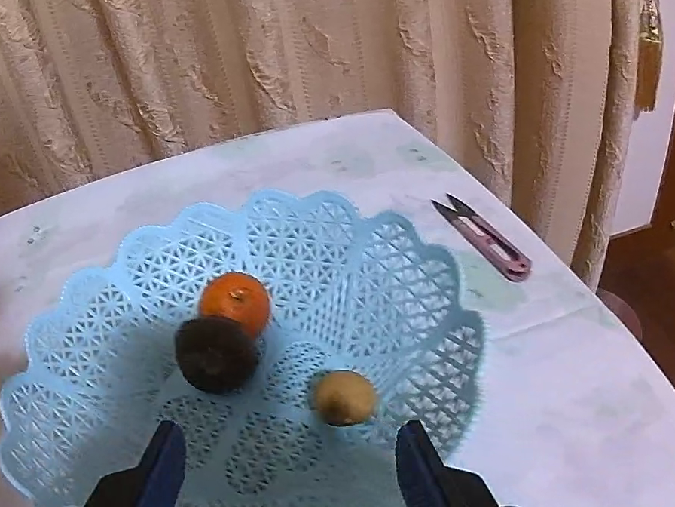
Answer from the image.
A grasp on the dark brown round fruit at (214,349) requires a jaw opening of about 41 millimeters.
To fit around the yellow-green fruit at (343,397), the fingers should spread 28 millimeters.
Out of the small orange fruit at (239,299) and the yellow-green fruit at (343,397), the one further from the camera is the small orange fruit.
